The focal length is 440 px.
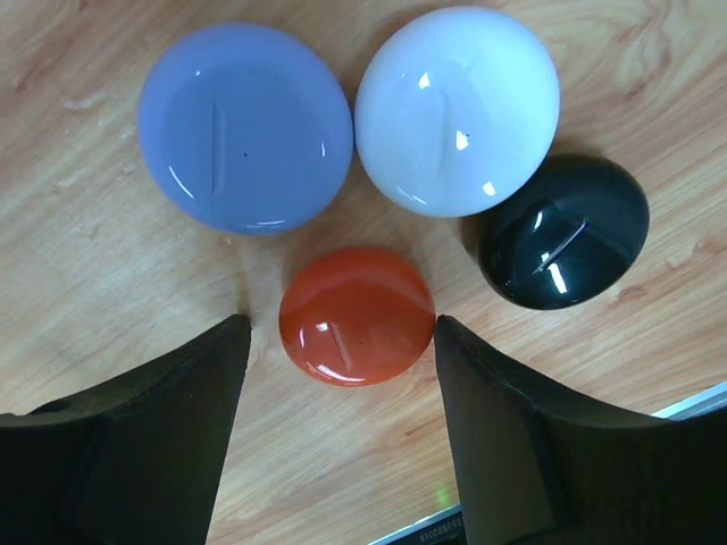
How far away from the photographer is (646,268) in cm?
15.6

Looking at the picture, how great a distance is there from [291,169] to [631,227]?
0.09m

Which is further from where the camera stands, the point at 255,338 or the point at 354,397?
the point at 354,397

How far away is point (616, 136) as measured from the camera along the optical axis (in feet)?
0.41

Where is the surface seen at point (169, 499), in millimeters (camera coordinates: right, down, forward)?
(-39, 46, 89)

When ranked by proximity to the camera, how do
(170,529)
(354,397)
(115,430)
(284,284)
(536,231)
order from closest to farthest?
(115,430) < (170,529) < (536,231) < (284,284) < (354,397)

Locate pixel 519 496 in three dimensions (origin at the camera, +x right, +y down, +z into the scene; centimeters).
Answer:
(2.7, 3.8, 7.4)

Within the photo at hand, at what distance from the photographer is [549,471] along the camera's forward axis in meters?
0.06

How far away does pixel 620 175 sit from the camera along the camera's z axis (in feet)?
0.38

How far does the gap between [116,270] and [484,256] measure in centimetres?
11.2

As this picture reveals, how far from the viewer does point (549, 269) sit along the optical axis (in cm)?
12.5

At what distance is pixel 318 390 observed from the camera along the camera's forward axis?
0.574 ft

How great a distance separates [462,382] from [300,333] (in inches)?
1.95

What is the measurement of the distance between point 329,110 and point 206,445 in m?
0.09

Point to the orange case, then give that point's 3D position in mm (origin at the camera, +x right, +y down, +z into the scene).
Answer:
(357, 316), at (-1, 14, 130)

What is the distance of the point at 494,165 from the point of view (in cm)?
10.7

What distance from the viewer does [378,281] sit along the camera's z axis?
130 mm

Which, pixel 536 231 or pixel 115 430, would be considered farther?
pixel 536 231
